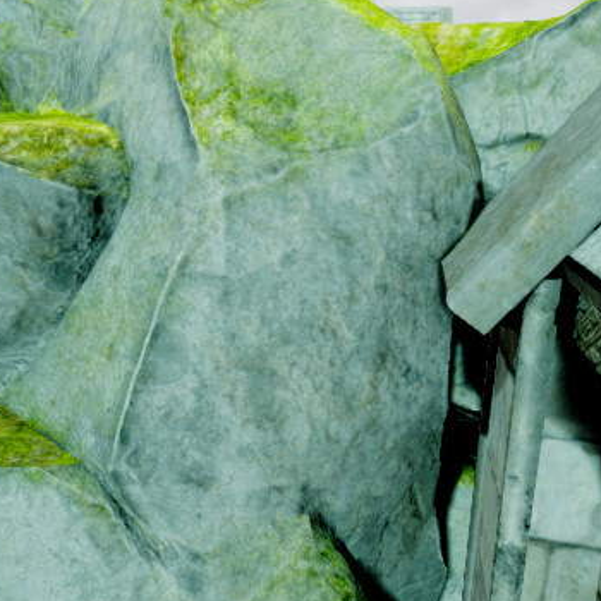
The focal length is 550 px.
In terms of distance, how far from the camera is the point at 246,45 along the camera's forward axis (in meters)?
2.34

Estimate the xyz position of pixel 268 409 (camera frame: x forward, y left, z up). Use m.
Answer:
(2.32, 0.13, -0.42)

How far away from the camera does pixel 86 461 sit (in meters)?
2.27

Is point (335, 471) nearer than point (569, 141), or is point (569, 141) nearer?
point (569, 141)

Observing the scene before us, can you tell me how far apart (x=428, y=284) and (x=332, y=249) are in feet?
1.73

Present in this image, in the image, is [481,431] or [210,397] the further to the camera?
[481,431]

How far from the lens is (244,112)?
2.20 meters

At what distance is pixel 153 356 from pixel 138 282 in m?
0.32

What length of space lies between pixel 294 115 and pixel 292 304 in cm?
79

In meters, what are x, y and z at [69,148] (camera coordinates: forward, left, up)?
(2.35, 1.02, 0.68)

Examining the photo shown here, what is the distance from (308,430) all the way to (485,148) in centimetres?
154

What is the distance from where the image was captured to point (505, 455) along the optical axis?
2.12 meters

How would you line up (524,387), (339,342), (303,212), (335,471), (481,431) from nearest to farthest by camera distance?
1. (524,387)
2. (303,212)
3. (339,342)
4. (335,471)
5. (481,431)

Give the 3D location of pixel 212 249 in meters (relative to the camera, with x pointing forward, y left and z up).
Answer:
(2.12, 0.34, 0.21)

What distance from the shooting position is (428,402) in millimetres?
2665

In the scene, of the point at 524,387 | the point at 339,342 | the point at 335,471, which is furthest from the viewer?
the point at 335,471

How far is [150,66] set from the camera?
7.79 ft

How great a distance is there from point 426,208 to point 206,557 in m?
1.67

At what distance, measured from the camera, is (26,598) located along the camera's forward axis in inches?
88.7

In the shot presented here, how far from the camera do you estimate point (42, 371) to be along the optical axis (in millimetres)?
2599

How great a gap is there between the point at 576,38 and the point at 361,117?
3.61 ft

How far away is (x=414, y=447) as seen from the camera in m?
2.75

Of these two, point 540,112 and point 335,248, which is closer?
point 335,248
